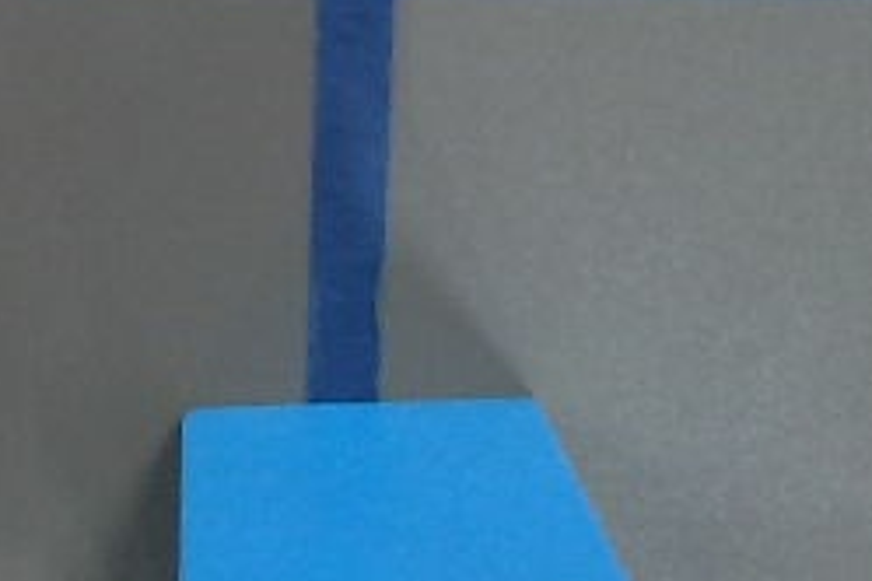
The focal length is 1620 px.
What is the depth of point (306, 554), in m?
0.18
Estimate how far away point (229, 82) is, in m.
0.21
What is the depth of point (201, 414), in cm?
21.5
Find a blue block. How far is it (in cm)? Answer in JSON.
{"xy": [344, 523], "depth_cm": 18.6}
